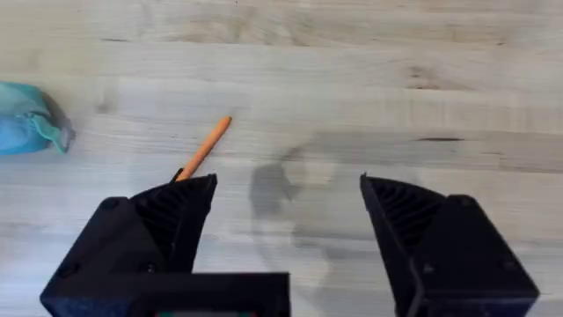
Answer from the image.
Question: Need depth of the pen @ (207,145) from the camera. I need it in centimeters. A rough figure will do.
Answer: 38 cm

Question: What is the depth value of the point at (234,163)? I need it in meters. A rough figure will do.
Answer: 0.38 m

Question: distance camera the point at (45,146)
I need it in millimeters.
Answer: 388 mm

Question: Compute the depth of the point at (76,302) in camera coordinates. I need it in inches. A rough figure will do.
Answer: 4 in

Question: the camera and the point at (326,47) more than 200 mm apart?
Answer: yes

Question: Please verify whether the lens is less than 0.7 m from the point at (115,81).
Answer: yes

